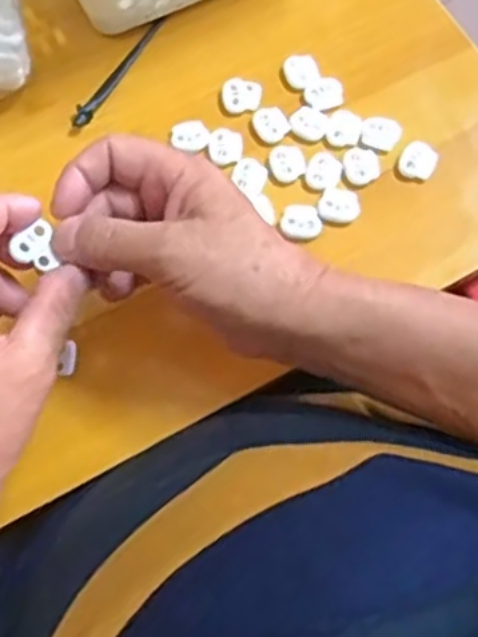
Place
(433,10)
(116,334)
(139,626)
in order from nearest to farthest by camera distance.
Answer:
1. (139,626)
2. (116,334)
3. (433,10)

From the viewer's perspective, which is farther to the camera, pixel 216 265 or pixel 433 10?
pixel 433 10

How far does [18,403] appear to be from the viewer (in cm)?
33.5

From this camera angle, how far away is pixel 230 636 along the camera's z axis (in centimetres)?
30.3

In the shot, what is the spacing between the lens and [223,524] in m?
0.331

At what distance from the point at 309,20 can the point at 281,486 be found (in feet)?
1.003

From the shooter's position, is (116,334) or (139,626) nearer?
(139,626)

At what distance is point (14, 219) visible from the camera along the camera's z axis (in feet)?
1.179

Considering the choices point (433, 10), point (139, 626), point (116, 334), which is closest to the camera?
point (139, 626)

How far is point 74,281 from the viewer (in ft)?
1.218

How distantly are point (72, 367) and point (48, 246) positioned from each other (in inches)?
3.41

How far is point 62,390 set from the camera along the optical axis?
44.1 centimetres

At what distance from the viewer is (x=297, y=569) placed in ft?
1.015

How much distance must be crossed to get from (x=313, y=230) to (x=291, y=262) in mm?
95

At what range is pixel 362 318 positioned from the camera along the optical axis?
1.184ft

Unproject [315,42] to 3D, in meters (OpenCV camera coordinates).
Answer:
(0.048, -0.173, 0.495)

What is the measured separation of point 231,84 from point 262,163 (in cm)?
5.6

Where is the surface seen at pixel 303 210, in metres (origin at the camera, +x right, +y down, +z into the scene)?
(0.036, -0.061, 0.456)

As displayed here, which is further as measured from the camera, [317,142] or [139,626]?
[317,142]

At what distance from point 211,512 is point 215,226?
116 millimetres

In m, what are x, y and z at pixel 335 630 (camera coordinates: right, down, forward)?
(0.031, 0.100, 0.288)

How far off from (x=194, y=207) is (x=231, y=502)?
0.410 feet

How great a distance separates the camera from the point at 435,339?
0.365 metres
